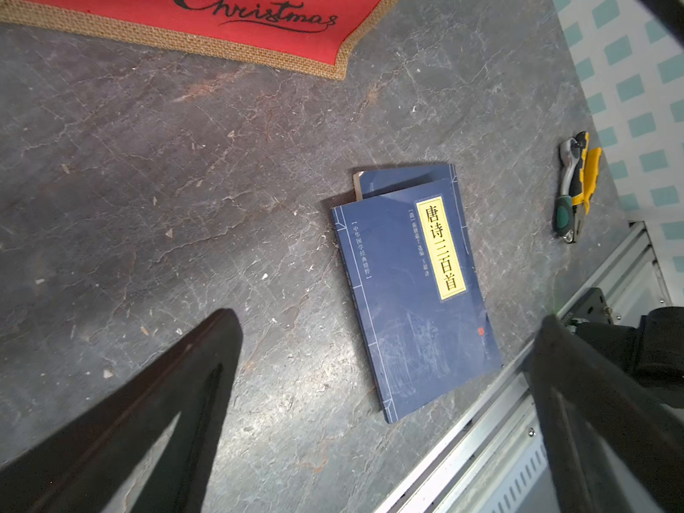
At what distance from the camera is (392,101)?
296mm

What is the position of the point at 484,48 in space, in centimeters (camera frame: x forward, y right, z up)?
(35.8, 17.6, 24.2)

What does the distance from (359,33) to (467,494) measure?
42.8 cm

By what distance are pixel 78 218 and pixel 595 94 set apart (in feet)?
2.282

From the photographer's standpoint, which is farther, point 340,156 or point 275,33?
point 340,156

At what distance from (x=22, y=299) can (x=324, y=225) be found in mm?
211

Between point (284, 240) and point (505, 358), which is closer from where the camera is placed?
point (284, 240)

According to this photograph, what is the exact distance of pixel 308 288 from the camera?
26.3 cm

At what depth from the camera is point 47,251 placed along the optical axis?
178 mm

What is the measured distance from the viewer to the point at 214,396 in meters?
0.082

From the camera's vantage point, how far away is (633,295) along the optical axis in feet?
1.560

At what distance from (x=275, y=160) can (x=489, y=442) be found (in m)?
0.357

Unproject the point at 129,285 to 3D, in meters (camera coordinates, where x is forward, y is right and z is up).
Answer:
(0.198, -0.151, -0.019)

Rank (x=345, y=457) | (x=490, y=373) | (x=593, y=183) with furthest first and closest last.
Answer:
(x=593, y=183), (x=490, y=373), (x=345, y=457)

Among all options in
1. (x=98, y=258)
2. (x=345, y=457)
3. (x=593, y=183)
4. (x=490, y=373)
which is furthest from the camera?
(x=593, y=183)

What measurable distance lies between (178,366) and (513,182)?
0.415 meters

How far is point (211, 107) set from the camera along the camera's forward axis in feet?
0.734

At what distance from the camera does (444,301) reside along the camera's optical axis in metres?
0.288

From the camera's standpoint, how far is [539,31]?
425mm

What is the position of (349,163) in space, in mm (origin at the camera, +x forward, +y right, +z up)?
(277, 7, 85)

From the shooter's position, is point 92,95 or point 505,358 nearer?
point 92,95

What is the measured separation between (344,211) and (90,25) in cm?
21.7

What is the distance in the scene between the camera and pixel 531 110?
402 mm
